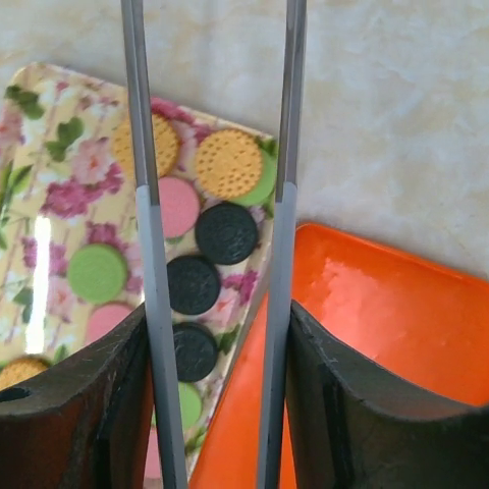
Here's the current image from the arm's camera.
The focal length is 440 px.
The orange cookie @ (228,160) is fixed in place; which horizontal direction should the floral tray @ (57,198) be shifted to reach it?
1: left 2: right

2: right

Can you tell me if the orange cookie @ (228,160) is too wide for a gripper that opens to 1 inch?
1: No 2: Yes

2: Yes

